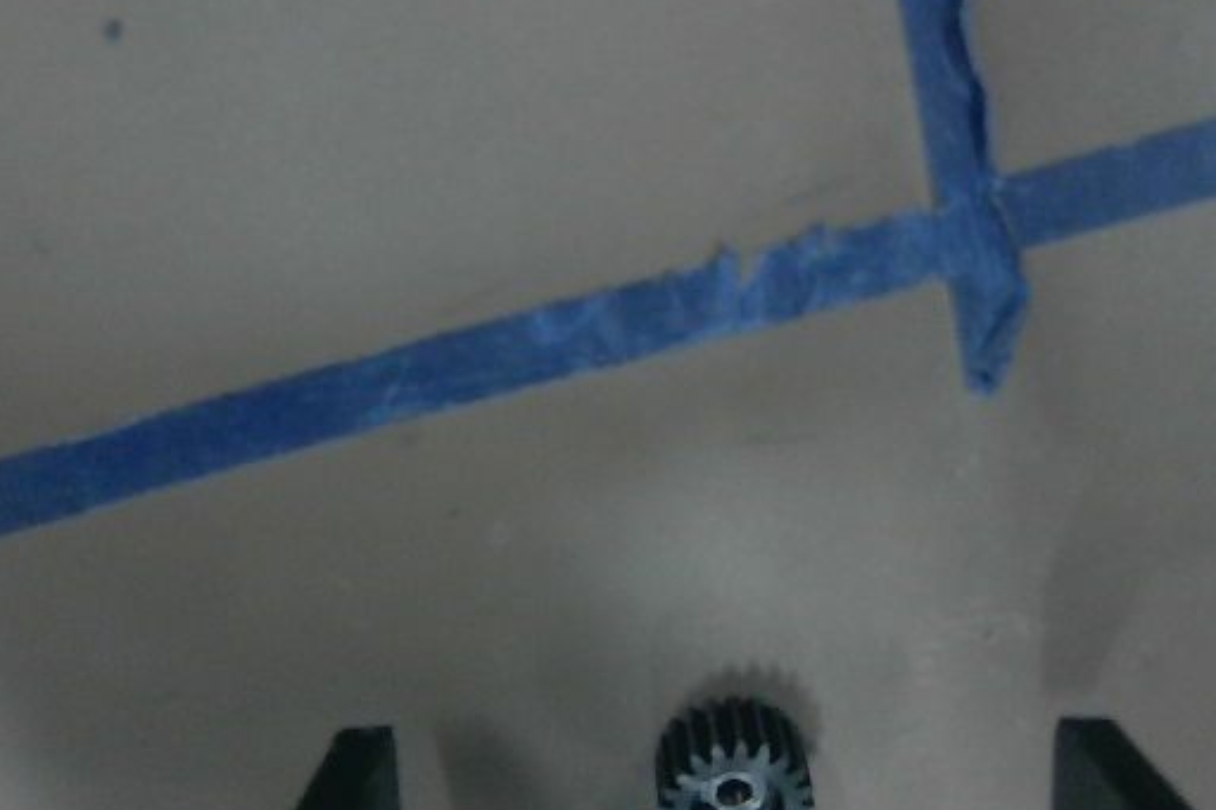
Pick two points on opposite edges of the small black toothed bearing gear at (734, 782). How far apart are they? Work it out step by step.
Actual size ≈ 2.1 cm
Edge pixels: (660, 789), (809, 777)
Size in the image = √((809 - 660)² + (789 - 777)²) = 149 px
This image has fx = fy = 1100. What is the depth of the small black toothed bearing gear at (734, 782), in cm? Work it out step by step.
Depth = focal length × actual size / size in the image = 1100 × 2.1 / 149 = 15.5 cm
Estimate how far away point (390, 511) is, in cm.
14.3
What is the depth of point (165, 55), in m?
0.12
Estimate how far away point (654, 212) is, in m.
0.13
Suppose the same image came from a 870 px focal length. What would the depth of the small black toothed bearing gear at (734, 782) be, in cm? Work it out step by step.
Depth = focal length × actual size / size in the image = 870 × 2.1 / 149 = 12.3 cm
